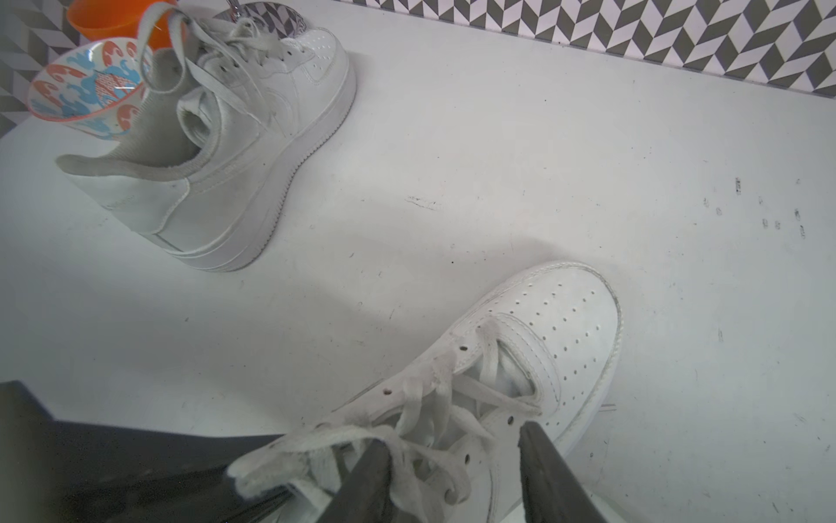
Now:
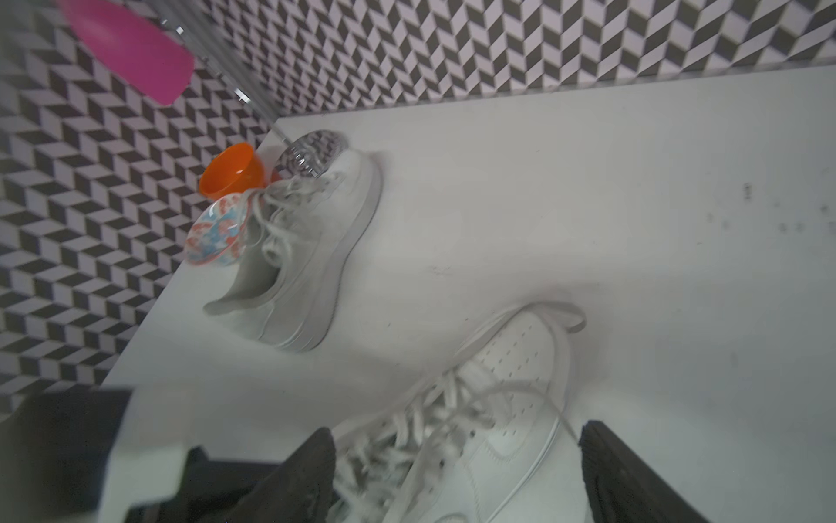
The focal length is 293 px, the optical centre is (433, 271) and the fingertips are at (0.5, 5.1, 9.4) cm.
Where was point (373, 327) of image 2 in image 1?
[329, 255]
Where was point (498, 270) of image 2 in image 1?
[492, 213]
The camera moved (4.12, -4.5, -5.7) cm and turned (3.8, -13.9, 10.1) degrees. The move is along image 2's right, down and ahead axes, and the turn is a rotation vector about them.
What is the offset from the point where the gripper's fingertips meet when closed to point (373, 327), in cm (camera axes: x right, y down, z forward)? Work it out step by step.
Same point in image 1: (329, 255)
Lens distortion: small, but non-square pixels can throw off triangulation
Depth by eye ≈ 33.2 cm
Right of the camera ≈ -6.9 cm
Down from the camera ≈ 5.9 cm
From the fingertips = (right, down, depth) − fingertips = (-6.9, 5.9, 33.2) − (0.5, 5.1, 9.4) = (-7.4, 0.8, 23.8) cm
Between the fingers? no
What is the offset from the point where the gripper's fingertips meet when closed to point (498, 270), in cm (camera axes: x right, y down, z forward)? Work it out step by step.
Same point in image 1: (492, 213)
Lens distortion: small
Corrected for the turn = (492, 213) rotated by (-3.8, 13.9, -10.1) degrees = (559, 213)
Parallax in x = 559 − 498 = 61 px
Pixels from centre = 559 − 433 = 126 px
Depth = (focal length × move right − pixels from centre × move ahead) ÷ parallax = (293 × 4.12 − 126 × (-5.7)) ÷ 61 = (1207.16 − (-718.2)) ÷ 61 = 1925.36 ÷ 61 = 31.6 cm
Right of the camera = (x − centre x) × depth ÷ focal length = (498 − 433) × 31.6 ÷ 293 = 7.0 cm
Down from the camera = (y − centre y) × depth ÷ focal length = (270 − 271) × 31.6 ÷ 293 = -0.1 cm
From the fingertips = (right, down, depth) − fingertips = (7.0, -0.1, 31.6) − (0.5, 5.1, 9.4) = (6.5, -5.2, 22.2) cm
Between the fingers? no
